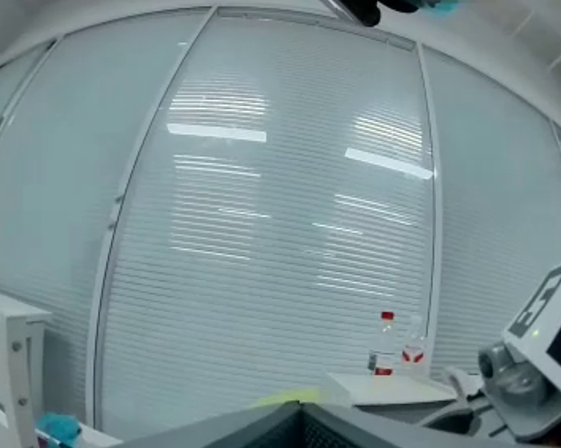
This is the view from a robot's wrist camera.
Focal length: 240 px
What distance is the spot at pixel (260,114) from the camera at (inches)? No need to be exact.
36 inches

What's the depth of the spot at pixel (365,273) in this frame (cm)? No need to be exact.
73 centimetres

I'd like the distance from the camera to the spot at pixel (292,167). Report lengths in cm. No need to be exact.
84 centimetres

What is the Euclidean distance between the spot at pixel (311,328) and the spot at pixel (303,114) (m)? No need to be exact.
0.78 metres

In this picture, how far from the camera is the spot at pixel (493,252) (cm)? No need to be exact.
77 centimetres

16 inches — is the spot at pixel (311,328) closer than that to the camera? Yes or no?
no

